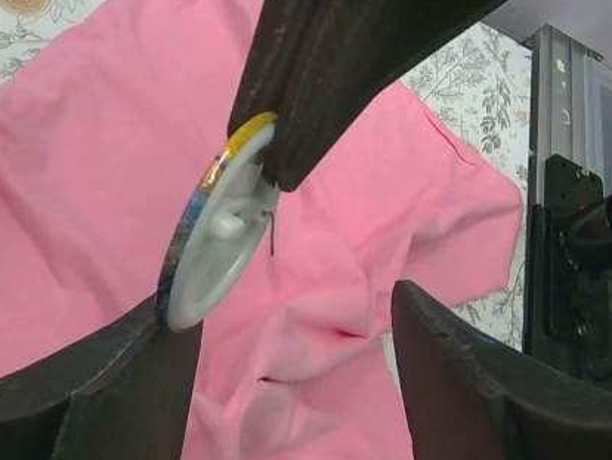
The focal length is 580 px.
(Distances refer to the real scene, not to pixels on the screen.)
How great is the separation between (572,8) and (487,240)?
1.136 feet

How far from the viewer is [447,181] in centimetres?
52.0

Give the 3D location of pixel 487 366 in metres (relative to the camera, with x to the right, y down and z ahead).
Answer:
(0.028, 0.021, 0.089)

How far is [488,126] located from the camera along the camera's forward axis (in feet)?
1.896

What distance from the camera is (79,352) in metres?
0.092

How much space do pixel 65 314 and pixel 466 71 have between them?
1.485 ft

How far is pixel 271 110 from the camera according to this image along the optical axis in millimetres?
100

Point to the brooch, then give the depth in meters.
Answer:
[216,247], 0.097 meters

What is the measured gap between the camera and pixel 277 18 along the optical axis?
0.305ft

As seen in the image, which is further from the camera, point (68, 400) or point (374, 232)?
point (374, 232)

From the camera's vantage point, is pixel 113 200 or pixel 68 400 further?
pixel 113 200

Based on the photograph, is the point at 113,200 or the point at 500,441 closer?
the point at 500,441

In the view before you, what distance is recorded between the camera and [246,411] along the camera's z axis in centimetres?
35.7

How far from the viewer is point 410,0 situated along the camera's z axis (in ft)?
0.349

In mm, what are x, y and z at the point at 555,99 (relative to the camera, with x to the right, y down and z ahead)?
(278, -145, 643)

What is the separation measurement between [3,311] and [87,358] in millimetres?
285

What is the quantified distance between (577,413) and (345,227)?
39.0cm

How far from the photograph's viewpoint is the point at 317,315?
35.8 cm
